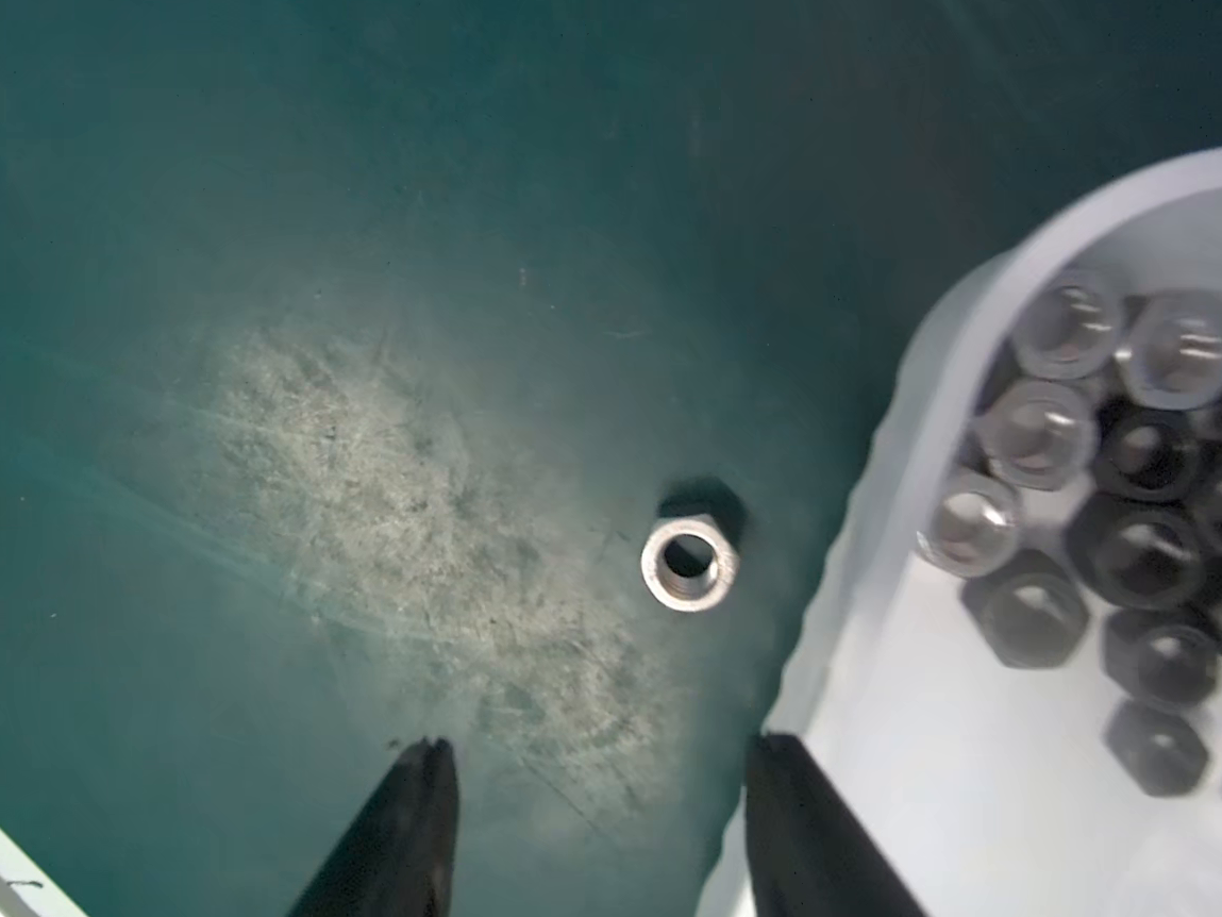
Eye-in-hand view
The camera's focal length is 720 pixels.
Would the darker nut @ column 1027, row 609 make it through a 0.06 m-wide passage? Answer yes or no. Yes
